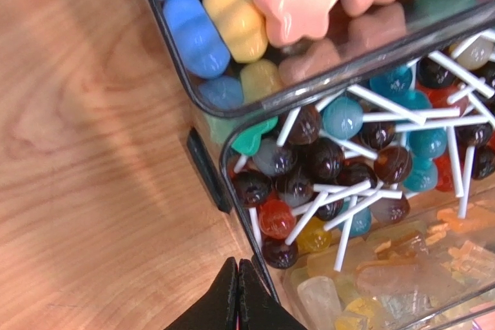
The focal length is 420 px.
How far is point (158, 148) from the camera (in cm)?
14.8
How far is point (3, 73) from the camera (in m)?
0.13
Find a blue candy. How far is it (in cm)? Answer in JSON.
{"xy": [198, 42], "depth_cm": 11.6}
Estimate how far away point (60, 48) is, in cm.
12.9
